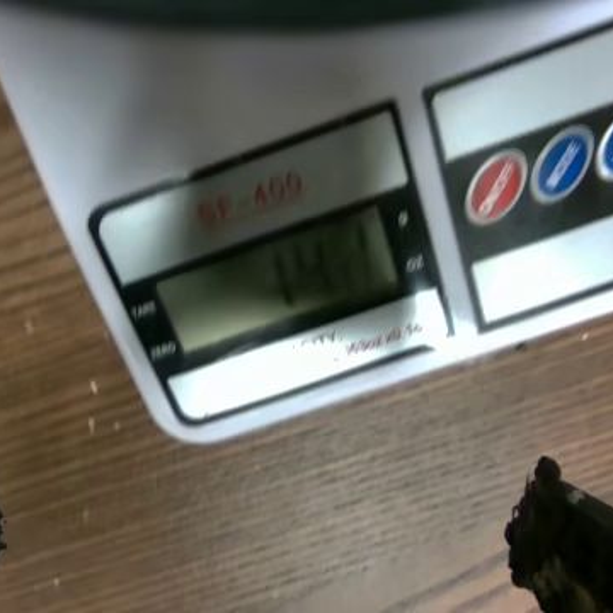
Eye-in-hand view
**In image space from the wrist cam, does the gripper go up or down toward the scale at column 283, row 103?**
up

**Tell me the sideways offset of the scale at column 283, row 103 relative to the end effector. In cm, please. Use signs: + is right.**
+0.4

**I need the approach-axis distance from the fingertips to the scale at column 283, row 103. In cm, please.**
4.7

